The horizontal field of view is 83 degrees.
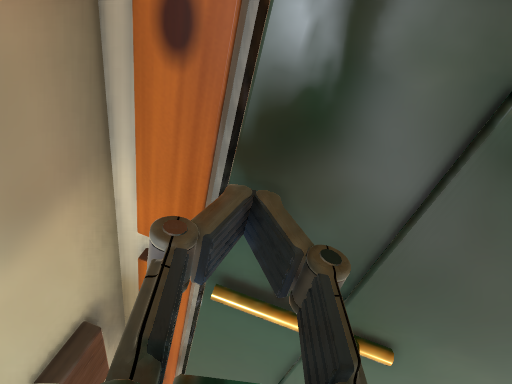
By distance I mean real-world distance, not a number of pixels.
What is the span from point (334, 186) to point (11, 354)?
0.214 meters

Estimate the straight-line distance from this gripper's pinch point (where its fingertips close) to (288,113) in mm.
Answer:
53

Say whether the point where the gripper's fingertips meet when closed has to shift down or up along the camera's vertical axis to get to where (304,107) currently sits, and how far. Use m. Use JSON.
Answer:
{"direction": "up", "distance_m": 0.051}

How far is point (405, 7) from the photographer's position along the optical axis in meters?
0.103

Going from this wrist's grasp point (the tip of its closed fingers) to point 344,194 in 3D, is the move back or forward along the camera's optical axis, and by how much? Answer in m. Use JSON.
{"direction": "forward", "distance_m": 0.026}

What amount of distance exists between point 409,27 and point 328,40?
2.9 cm

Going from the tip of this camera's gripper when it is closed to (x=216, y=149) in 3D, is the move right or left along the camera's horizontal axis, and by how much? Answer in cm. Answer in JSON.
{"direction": "left", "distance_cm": 1.9}

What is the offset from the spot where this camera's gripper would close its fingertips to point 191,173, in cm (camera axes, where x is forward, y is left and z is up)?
(4.4, 3.5, 2.3)

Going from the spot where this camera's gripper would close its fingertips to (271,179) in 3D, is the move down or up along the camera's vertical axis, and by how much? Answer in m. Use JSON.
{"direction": "up", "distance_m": 0.019}

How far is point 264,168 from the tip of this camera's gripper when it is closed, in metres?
0.039

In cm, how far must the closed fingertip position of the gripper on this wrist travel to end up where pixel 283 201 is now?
4.4

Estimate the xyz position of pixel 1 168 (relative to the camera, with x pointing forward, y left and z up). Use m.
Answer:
(0.125, 0.110, 0.010)

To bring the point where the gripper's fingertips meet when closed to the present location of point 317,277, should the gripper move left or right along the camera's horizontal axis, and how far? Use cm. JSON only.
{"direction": "right", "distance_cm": 2.3}

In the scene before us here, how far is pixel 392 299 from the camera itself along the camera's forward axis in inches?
7.09

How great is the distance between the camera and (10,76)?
115 mm

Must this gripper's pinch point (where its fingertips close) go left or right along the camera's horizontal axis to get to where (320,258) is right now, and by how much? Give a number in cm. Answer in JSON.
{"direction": "right", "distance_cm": 2.5}

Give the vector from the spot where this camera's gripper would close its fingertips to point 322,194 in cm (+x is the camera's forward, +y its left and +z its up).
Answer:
(3.0, -4.0, 1.0)

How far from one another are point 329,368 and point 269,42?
11.7 cm

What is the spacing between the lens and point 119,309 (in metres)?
0.312

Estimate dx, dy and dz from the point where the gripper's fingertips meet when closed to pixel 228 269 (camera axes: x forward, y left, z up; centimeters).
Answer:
(8.6, 1.7, -4.6)
